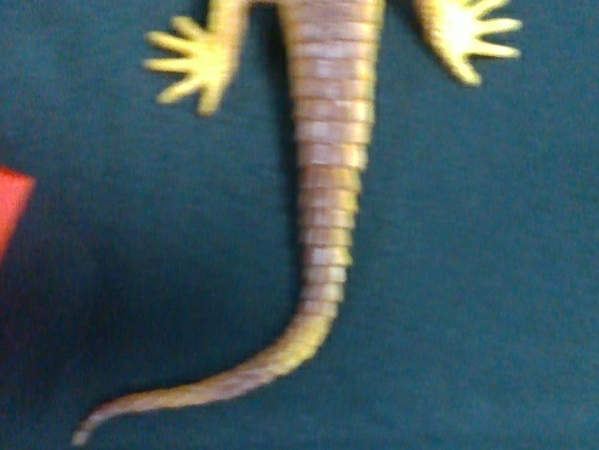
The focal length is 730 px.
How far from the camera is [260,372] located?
0.695 ft

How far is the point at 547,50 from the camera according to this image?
0.699ft

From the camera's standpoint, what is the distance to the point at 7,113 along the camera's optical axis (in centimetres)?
22.0

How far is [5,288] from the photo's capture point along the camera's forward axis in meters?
0.22

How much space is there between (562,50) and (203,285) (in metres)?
0.12

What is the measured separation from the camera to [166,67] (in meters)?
0.21

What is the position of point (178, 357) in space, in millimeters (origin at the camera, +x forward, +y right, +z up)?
(216, -35, -39)

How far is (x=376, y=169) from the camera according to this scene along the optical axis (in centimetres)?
21.5

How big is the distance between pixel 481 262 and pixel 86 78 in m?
0.13

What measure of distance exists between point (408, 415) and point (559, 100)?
0.10m

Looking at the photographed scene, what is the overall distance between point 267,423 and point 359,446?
0.091ft

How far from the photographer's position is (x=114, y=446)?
0.709 feet

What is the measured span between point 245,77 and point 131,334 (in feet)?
0.27

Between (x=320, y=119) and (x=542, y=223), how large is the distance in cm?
7.2

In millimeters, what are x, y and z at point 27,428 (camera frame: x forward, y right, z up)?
(218, -79, -59)

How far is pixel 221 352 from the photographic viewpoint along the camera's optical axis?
0.707 ft

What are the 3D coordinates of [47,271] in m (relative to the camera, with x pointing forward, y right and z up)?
(0.219, -0.073, -0.014)

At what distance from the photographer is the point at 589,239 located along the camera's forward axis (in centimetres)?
21.1
